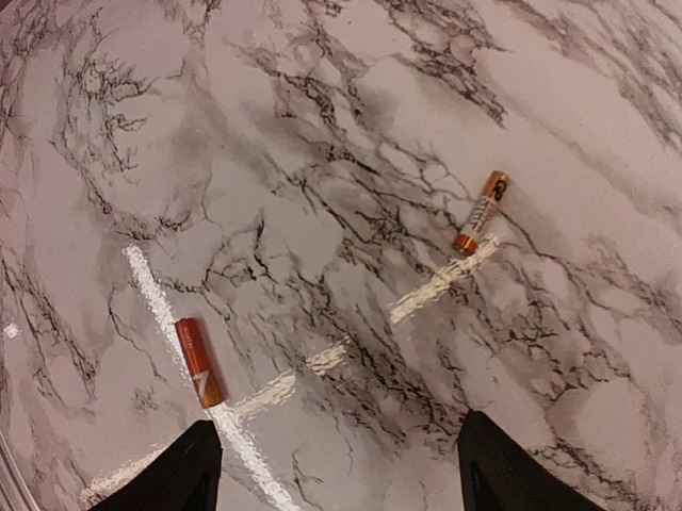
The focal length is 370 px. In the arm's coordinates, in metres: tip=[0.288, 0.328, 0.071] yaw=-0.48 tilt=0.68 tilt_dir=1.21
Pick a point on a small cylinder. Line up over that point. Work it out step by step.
Small cylinder: at (203, 375)
Spot straight below the gripper: (351, 398)
Offset right in the picture ≈ -0.069 m
Offset up in the picture ≈ 0.009 m
Picture right, in the arm's axes = (cos(yaw), sin(yaw)) = (cos(-0.48), sin(-0.48)) = (0.887, -0.462)
Picture up, in the arm's axes = (-sin(yaw), cos(yaw)) = (0.462, 0.887)
Move = offset right × picture right + offset up × picture up = -0.069 × (0.887, -0.462) + 0.009 × (0.462, 0.887) = (-0.057, 0.040) m
Target = tip + move = (0.288, 0.328) + (-0.057, 0.040) = (0.231, 0.368) m
Length of the move = √((-0.057)² + 0.040²) = 0.070 m
Lined up to begin with (within 0.02 m)? 0.070 ≥ 0.02, so no
